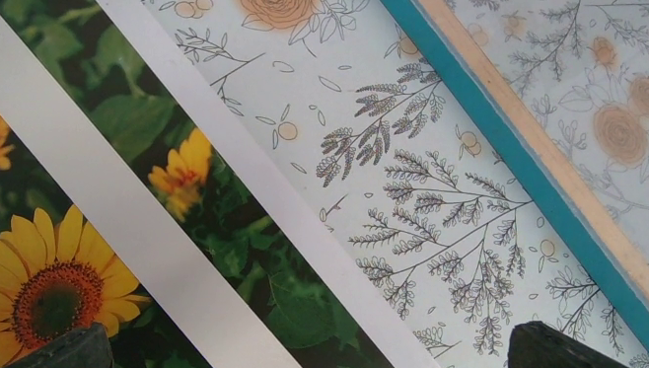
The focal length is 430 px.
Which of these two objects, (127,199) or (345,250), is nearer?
(127,199)

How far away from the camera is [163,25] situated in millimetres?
198

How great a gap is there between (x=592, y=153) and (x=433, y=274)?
0.428 ft

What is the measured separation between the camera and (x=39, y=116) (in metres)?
0.166

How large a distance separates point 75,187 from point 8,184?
0.080ft

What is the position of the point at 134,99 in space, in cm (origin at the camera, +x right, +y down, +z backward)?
(-8.2, -3.6, -17.9)

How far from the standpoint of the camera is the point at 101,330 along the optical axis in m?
0.091

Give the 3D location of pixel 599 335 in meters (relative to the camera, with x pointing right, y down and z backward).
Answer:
(0.140, 0.078, -0.223)

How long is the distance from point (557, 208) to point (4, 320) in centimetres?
24.9

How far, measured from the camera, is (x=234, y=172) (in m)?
0.184

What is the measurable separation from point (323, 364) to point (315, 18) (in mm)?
168

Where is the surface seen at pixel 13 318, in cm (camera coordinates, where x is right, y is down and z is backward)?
(-11.3, 4.9, -14.6)

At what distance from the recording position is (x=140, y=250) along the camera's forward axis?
163mm

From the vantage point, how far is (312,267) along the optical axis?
18.2 cm

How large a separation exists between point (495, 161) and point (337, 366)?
0.135 metres

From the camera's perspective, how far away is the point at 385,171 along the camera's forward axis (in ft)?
0.694

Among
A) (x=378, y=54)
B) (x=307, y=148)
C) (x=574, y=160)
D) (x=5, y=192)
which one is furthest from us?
(x=574, y=160)

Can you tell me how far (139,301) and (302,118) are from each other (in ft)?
0.354

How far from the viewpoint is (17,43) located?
0.171 meters

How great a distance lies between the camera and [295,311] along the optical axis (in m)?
0.175

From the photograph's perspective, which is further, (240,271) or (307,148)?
(307,148)

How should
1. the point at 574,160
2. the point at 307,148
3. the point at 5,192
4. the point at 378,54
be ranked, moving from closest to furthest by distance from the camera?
the point at 5,192, the point at 307,148, the point at 378,54, the point at 574,160

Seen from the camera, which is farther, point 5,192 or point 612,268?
point 612,268
